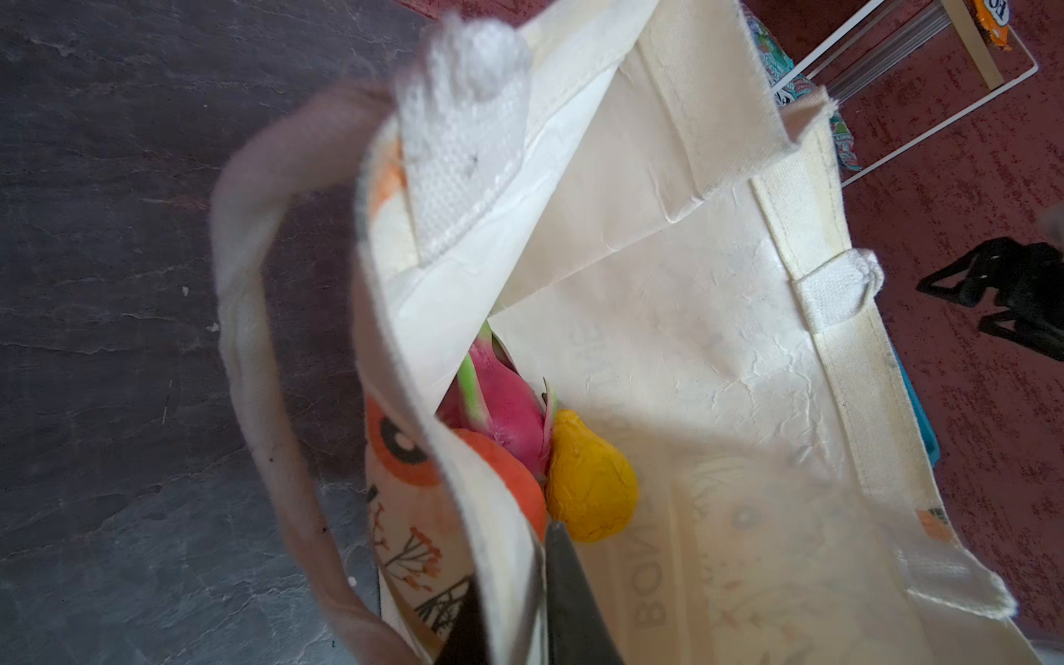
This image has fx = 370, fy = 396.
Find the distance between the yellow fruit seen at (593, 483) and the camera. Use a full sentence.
The z-distance from the camera to the yellow fruit seen at (593, 483) is 242 millimetres.
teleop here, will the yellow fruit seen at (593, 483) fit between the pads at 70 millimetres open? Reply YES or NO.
YES
